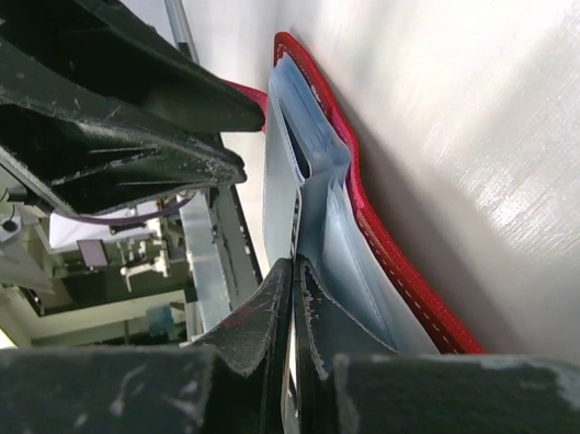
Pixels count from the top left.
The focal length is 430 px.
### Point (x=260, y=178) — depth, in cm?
The camera is 25.9cm from point (x=260, y=178).

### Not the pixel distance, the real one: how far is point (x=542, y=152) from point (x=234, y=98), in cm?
Best guess: 14.4cm.

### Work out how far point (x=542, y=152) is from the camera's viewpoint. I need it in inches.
It's about 2.7in away.

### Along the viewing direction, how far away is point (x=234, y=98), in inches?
Roughly 7.5in.

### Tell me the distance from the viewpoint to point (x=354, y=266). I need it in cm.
Looks like 11.9cm.

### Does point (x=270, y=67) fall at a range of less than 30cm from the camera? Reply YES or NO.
YES

